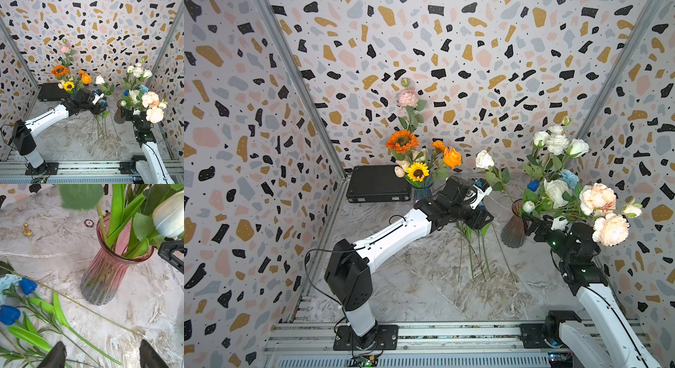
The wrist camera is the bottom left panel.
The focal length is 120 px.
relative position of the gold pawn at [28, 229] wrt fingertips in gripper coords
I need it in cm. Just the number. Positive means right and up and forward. (-23.8, +3.6, +35.0)
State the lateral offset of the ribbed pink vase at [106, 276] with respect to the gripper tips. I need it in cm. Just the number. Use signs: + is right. +0.7
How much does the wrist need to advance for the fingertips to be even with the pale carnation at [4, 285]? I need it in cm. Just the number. 16.8
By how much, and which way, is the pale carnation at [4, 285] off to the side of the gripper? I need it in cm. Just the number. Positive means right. -21.3
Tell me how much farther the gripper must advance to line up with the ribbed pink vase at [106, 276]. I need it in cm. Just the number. 16.8
